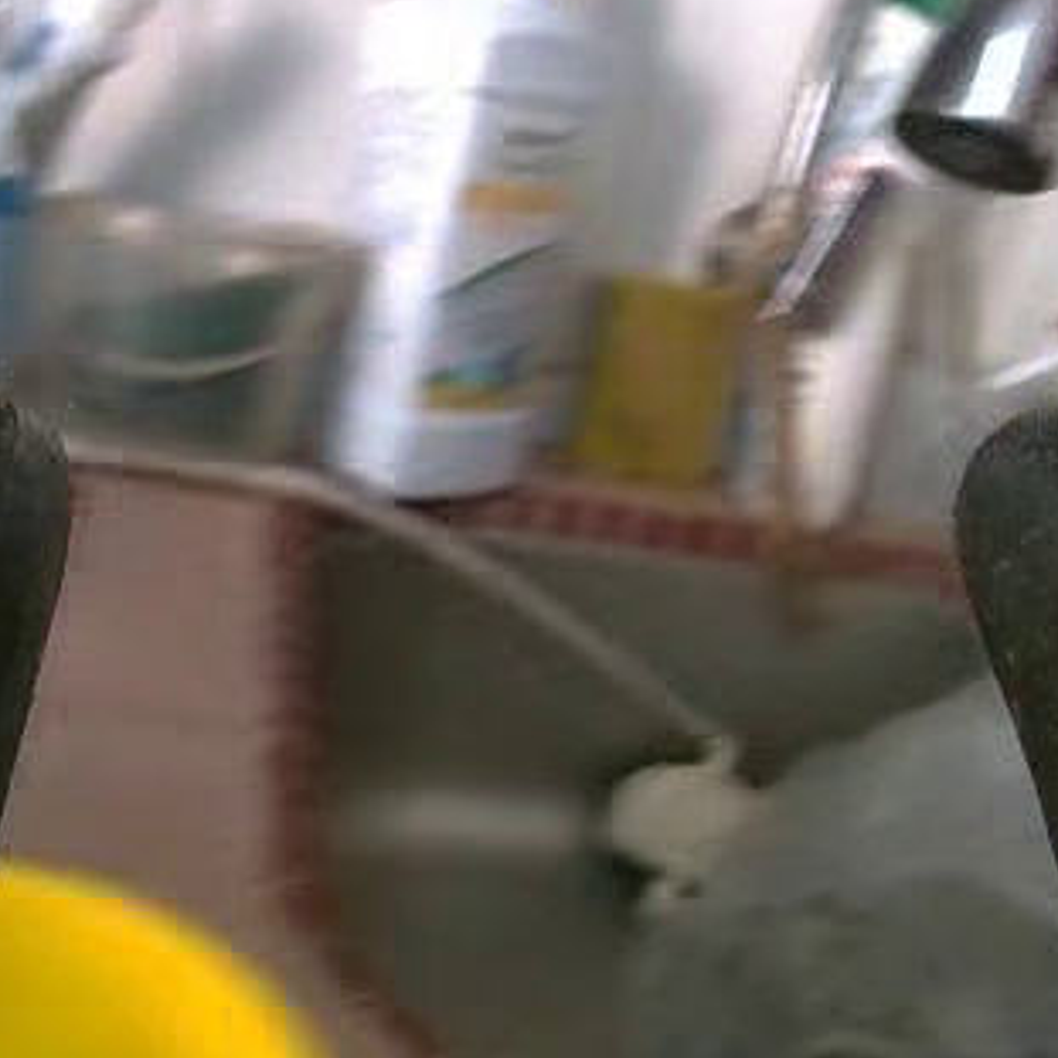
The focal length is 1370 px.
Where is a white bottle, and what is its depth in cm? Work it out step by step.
Pixel: (467, 239)
Opposite edges: (363, 193), (573, 214)
Size in the image = √((573 − 363)² + (214 − 193)²) = 211 px
True size ≈ 8.3 cm
Distance = focal length × true size ÷ size in the image = 1370 × 8.3 ÷ 211 = 53.9 cm
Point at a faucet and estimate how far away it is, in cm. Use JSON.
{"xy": [1008, 1], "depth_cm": 38.4}
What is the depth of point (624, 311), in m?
0.602
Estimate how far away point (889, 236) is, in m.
0.556
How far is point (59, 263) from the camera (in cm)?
50.0
